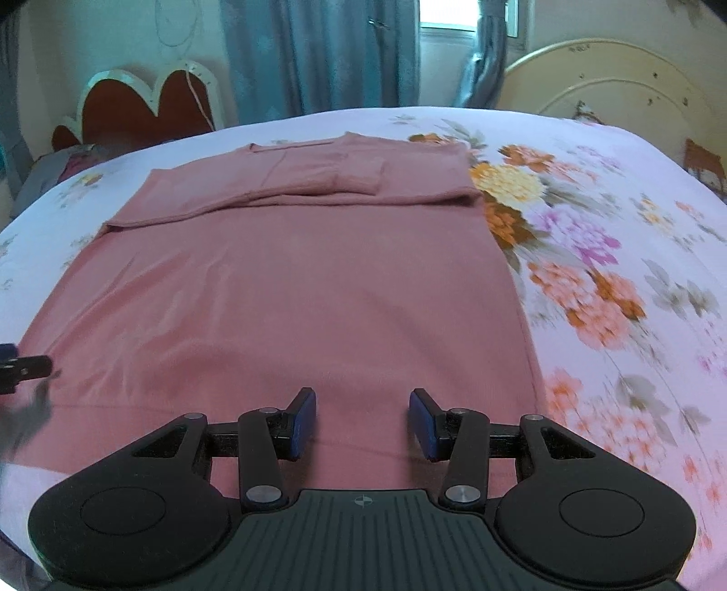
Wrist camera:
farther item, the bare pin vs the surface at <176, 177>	not in frame
pale floral sheet position in the image	<614, 255>
the surface at <566, 392> distance from viewpoint	7 in
camera range to the surface at <523, 88>	45 in
camera depth of the cream headboard	38 in
